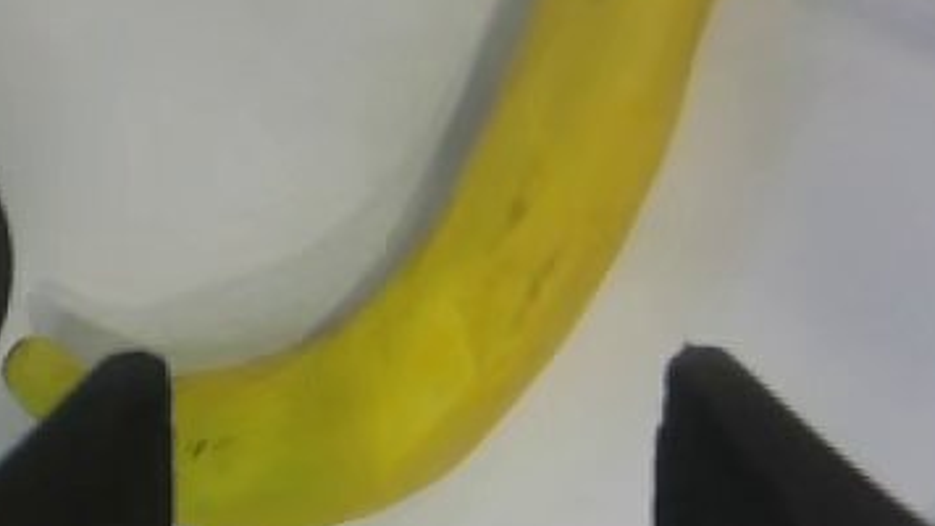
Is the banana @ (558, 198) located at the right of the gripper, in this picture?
yes
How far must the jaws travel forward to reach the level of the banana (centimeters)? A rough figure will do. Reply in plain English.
12 cm or so.
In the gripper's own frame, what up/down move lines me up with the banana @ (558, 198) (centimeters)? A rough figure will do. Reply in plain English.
The gripper should go 3 cm down.
